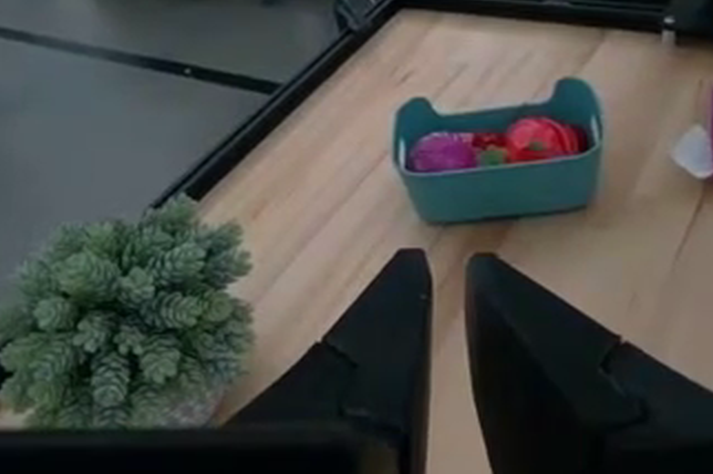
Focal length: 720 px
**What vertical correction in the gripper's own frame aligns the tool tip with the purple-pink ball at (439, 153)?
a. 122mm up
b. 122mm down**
b

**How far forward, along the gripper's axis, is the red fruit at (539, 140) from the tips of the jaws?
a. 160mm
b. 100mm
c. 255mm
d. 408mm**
d

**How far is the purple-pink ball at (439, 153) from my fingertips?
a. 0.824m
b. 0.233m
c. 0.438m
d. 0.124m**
c

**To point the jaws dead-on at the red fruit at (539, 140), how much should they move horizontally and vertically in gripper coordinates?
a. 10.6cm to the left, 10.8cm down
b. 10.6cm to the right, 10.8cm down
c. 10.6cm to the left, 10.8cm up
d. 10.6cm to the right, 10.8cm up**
b

